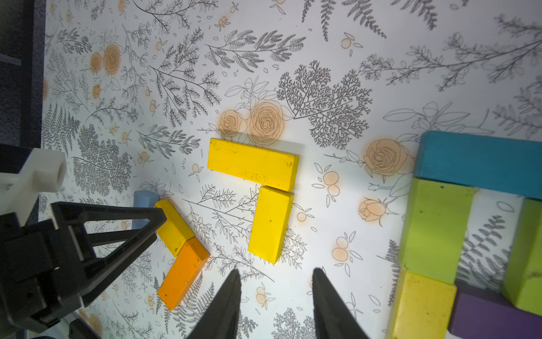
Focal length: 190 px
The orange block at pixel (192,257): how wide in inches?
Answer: ~1.2 inches
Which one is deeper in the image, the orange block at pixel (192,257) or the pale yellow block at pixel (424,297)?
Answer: the orange block
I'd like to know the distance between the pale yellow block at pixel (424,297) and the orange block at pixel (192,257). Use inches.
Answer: ~8.2 inches
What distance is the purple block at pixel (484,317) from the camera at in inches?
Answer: ~4.6 inches
